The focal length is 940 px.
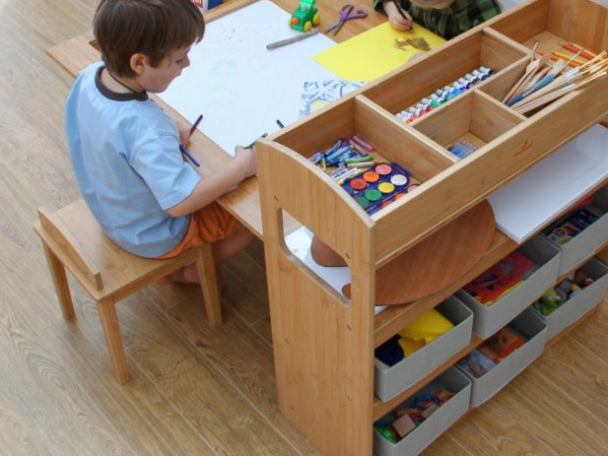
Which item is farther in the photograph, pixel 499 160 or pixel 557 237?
pixel 557 237

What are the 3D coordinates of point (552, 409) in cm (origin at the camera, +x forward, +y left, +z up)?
(242, -65, -47)

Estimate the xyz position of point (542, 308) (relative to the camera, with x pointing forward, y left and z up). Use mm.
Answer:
(2458, -631, -214)

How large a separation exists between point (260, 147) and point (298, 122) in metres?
0.12

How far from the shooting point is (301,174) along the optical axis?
1695mm

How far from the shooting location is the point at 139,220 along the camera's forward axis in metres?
2.24

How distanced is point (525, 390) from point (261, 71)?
3.56 feet

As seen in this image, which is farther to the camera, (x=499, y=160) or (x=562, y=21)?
(x=562, y=21)

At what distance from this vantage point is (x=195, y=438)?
7.84 feet

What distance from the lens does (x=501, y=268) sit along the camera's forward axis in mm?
2288

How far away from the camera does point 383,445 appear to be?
7.08 ft

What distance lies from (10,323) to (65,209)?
434mm

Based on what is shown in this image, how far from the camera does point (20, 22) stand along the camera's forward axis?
375 cm

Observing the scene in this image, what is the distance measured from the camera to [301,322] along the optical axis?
203cm

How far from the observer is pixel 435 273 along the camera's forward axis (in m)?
1.93

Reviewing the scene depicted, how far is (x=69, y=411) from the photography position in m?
2.46

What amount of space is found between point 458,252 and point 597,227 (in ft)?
1.64

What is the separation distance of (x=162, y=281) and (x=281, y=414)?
0.55 meters

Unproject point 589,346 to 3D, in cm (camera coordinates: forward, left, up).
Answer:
(256, -79, -33)

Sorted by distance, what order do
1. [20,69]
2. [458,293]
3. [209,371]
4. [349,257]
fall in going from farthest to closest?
[20,69] > [209,371] > [458,293] > [349,257]

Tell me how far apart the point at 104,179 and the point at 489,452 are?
1.15 meters

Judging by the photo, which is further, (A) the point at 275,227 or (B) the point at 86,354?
(B) the point at 86,354

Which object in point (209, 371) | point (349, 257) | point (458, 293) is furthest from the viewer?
point (209, 371)
